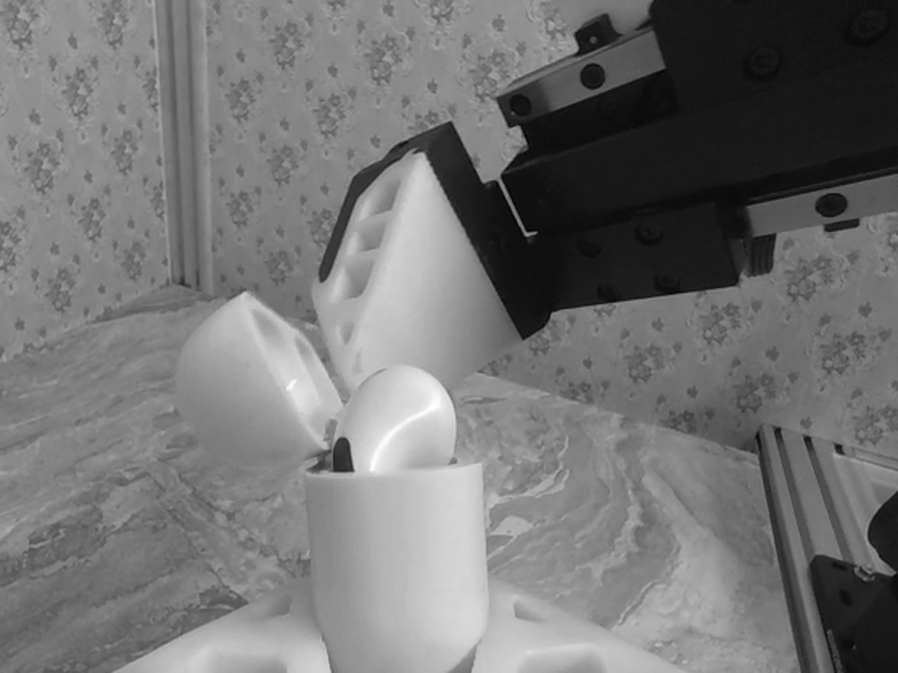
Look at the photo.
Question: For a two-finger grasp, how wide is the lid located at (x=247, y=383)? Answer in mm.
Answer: roughly 17 mm

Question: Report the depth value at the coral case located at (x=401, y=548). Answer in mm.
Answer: Looks like 66 mm.

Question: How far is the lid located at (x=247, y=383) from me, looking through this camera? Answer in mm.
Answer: That's 68 mm.

